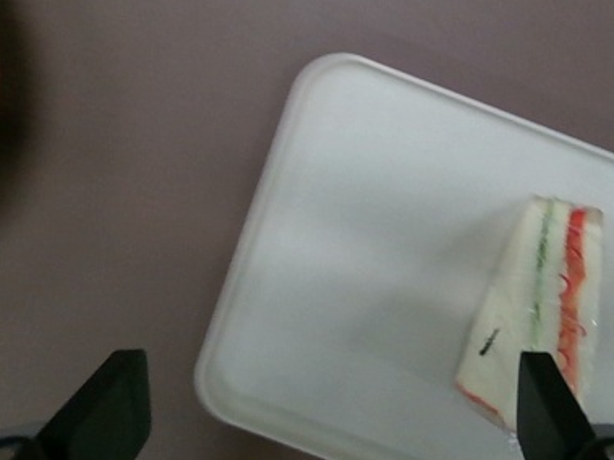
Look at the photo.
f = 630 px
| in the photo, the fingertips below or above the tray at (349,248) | below |
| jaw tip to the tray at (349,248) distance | 25.4cm |
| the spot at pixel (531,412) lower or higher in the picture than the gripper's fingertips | lower |
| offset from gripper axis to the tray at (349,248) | 1.0cm left, then 4.9cm down |
